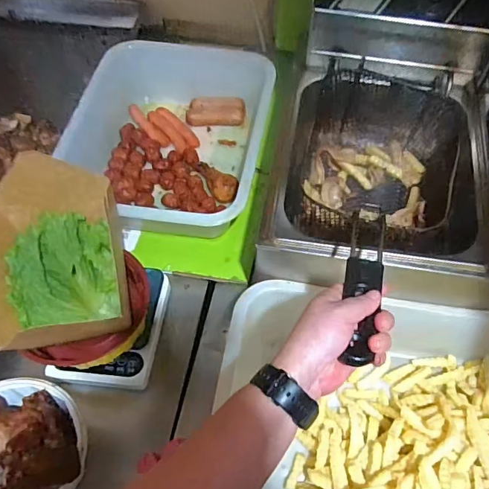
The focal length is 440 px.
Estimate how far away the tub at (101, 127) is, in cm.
73.6
